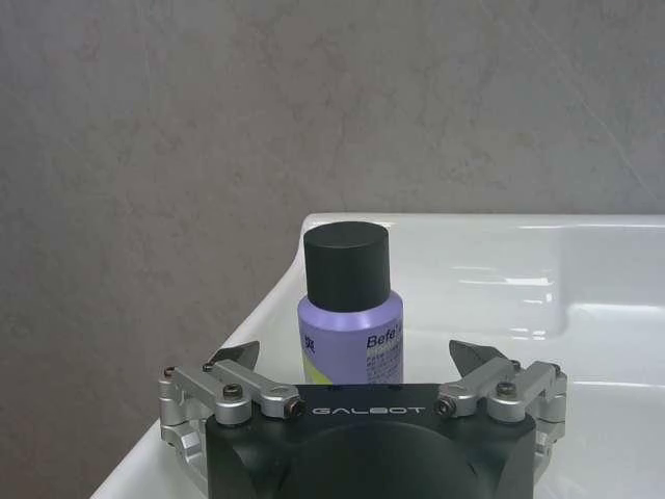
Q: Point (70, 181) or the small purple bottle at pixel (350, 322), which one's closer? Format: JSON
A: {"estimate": "small purple bottle at pixel (350, 322)"}
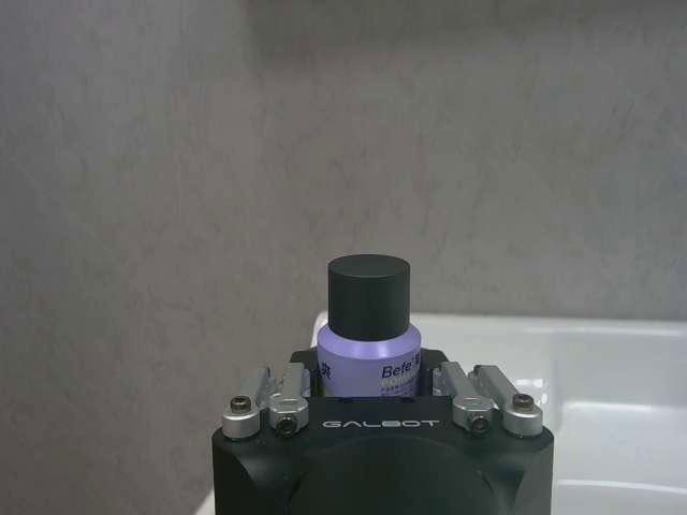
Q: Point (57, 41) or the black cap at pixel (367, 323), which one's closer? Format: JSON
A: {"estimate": "black cap at pixel (367, 323)"}
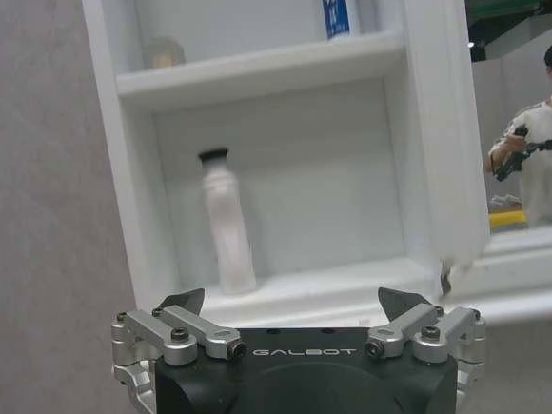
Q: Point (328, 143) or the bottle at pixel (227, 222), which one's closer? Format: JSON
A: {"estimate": "bottle at pixel (227, 222)"}
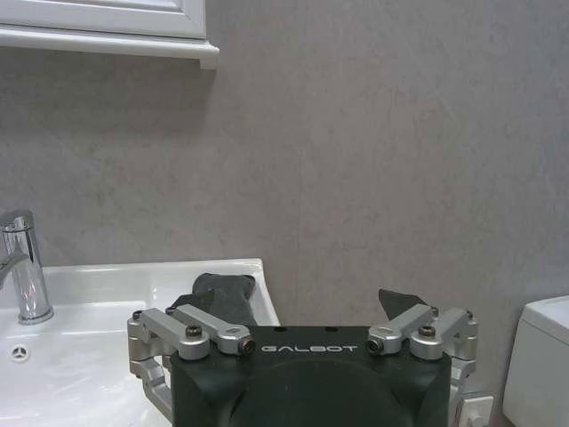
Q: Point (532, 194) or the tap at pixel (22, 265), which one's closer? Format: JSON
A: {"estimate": "tap at pixel (22, 265)"}
